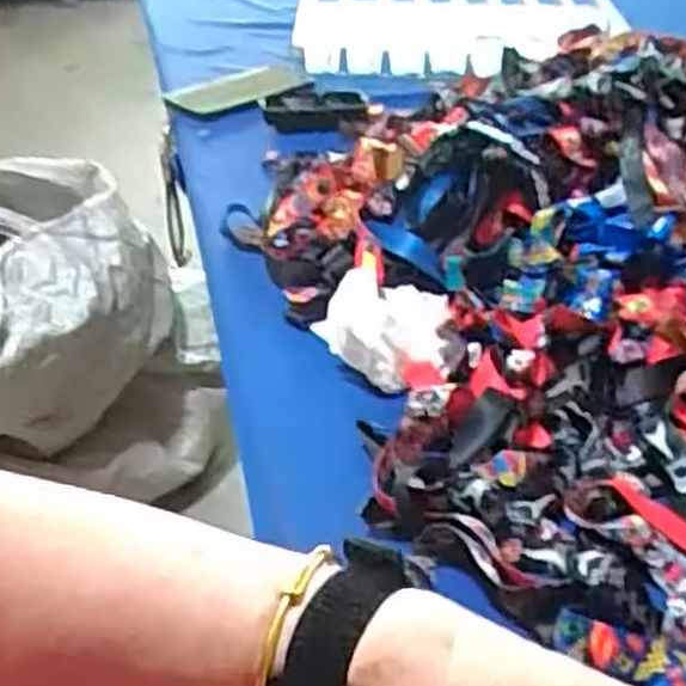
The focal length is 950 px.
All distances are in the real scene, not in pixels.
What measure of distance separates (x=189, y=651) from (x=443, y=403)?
0.254 meters

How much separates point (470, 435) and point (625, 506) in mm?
93

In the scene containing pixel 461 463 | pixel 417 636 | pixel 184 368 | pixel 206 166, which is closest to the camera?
pixel 417 636

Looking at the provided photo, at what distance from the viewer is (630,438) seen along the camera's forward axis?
559mm

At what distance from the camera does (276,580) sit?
310 mm

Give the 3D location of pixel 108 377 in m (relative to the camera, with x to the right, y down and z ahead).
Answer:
(-0.340, 0.049, 1.394)

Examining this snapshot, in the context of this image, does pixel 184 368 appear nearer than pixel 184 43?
No

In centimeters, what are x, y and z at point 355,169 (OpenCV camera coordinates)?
(1.1, -14.6, 79.7)

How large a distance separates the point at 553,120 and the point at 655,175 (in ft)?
0.365

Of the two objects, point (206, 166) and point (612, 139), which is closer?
point (612, 139)

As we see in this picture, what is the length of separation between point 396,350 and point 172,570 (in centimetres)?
31.4

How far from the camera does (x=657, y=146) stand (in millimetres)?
678

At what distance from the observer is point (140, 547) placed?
1.065 ft

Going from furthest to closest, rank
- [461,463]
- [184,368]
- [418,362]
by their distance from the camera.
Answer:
[184,368], [418,362], [461,463]

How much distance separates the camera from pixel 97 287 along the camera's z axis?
1332mm

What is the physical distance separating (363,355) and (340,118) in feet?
1.488

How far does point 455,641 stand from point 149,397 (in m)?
1.318

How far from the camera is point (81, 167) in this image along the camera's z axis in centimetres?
148.7

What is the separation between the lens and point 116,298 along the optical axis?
1.353 m

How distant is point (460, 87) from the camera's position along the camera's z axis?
0.989 metres

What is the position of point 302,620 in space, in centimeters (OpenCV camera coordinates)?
(-1.3, 8.8, 30.1)

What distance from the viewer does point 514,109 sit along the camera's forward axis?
0.783 m

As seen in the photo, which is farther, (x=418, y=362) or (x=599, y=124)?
(x=599, y=124)
